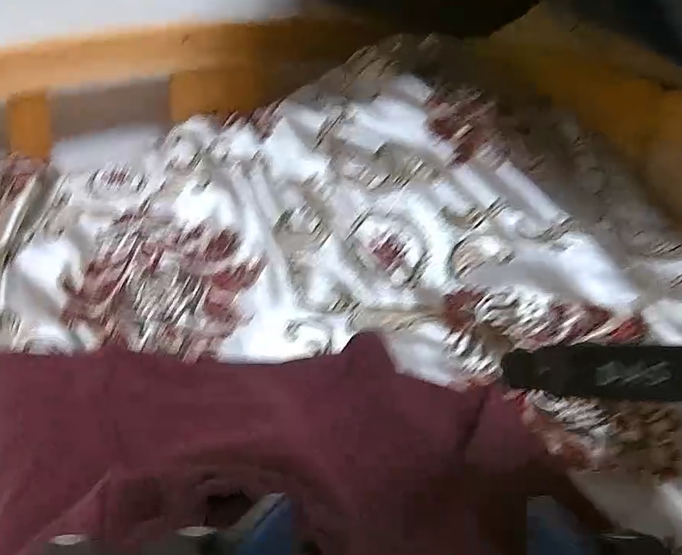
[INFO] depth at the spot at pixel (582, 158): 55.4 cm
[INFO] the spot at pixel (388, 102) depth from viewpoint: 57.0 cm
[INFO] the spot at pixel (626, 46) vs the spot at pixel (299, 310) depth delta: 7.3 cm
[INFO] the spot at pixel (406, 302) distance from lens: 44.3 cm
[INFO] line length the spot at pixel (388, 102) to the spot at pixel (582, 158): 20.5 cm
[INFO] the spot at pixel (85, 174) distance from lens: 55.6 cm
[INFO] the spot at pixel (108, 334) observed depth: 38.4 cm
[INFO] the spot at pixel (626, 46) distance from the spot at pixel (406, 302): 35.3 cm
